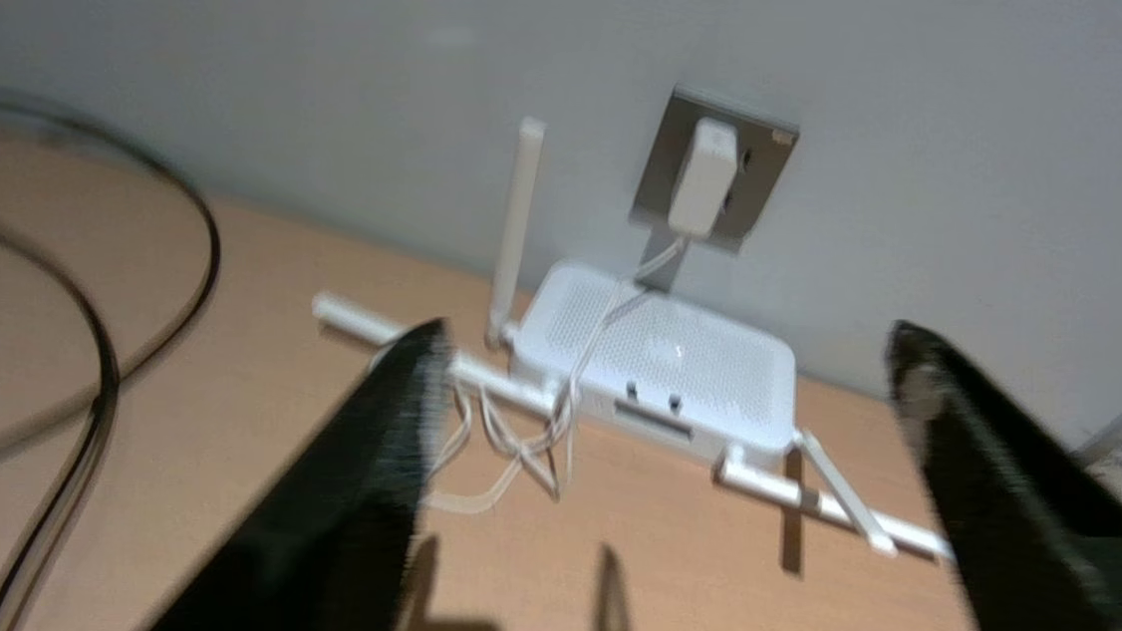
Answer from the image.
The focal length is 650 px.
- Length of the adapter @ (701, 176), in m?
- About 0.08 m.
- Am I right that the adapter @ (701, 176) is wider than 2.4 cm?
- Yes.
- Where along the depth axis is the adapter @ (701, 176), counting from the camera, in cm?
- It's about 43 cm away.
